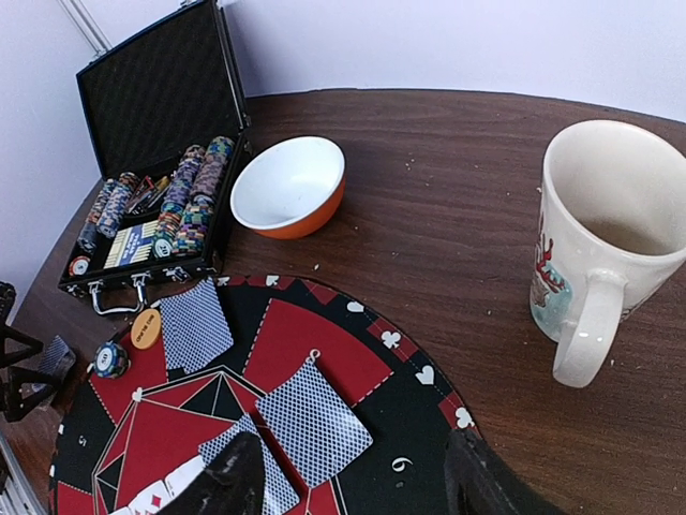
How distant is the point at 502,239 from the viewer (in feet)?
0.971

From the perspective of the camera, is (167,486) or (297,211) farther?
(297,211)

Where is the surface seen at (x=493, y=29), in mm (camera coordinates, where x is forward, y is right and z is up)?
(345, 169, 261)

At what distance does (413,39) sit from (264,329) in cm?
38.1

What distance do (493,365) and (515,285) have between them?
6.8 centimetres

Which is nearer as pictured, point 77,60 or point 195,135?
point 195,135

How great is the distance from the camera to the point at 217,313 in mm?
329

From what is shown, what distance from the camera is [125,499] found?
0.822 ft

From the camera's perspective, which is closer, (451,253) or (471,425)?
(471,425)

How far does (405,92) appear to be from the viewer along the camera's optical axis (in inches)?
18.08

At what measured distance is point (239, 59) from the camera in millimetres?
533

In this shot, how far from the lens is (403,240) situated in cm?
32.6

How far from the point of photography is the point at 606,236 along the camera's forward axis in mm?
216

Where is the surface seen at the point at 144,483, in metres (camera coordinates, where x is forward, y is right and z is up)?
(0.258, -0.191, -0.215)

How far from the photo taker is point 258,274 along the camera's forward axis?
0.354 metres

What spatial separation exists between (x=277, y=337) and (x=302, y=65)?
41.1 centimetres

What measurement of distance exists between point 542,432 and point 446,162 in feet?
0.890
